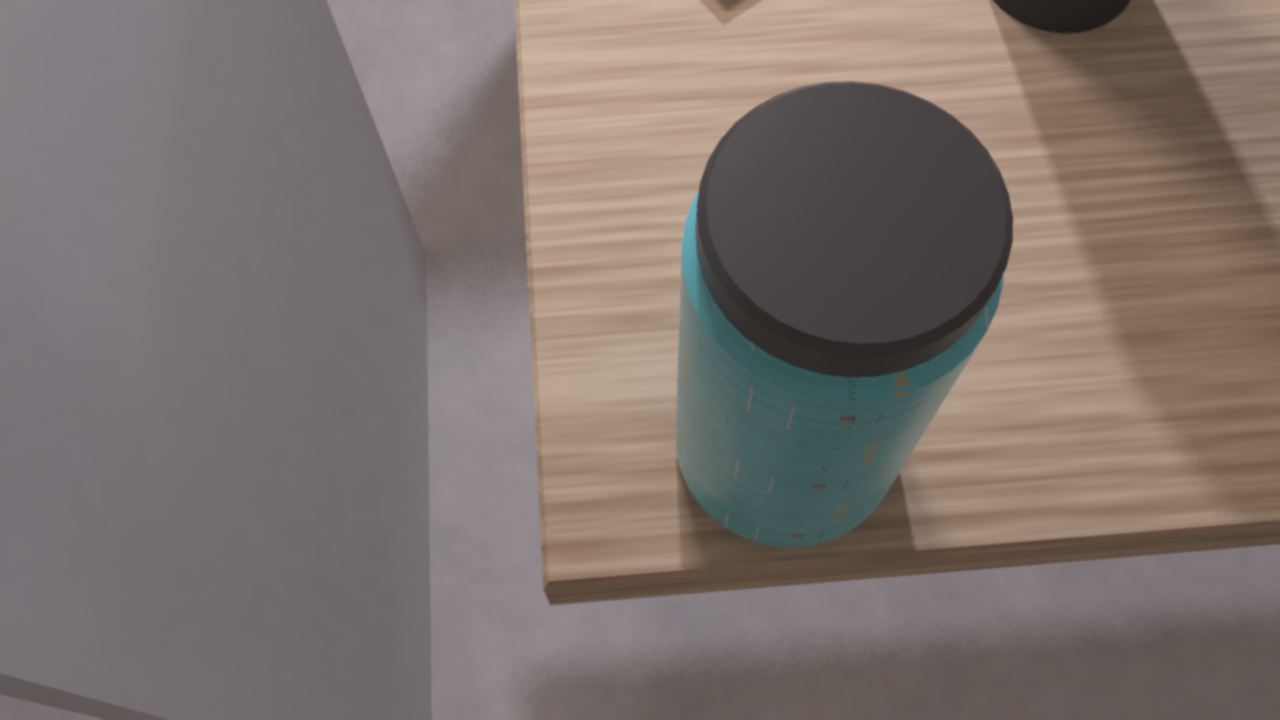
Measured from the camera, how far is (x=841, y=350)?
9.15 inches

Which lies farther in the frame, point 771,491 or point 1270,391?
point 1270,391

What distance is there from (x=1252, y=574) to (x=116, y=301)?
1.06 m

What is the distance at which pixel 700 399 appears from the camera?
29.5cm

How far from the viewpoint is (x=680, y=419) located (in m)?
0.34

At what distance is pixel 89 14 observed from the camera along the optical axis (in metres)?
0.48

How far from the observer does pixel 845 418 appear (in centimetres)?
25.7

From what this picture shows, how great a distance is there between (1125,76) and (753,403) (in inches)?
10.16

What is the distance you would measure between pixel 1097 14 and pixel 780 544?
9.27 inches

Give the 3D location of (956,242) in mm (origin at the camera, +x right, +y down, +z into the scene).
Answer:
(64, -24, 240)

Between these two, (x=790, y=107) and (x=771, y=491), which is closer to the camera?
(x=790, y=107)

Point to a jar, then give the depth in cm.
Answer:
(829, 303), 23.5 cm

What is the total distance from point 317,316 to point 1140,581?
32.05 inches

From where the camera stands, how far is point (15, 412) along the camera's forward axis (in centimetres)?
39.4

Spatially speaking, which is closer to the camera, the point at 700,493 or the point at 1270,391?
the point at 700,493

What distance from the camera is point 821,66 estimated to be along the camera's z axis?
441mm

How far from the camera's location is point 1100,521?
373mm

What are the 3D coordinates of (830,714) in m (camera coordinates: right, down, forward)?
(0.176, 0.328, 1.094)
